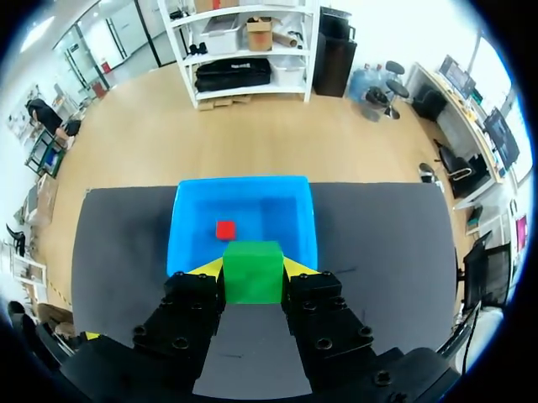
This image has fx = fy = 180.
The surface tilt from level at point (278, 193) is 84 deg.
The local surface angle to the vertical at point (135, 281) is 90 deg.
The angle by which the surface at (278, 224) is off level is 1 deg.
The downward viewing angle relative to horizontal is 67 deg.
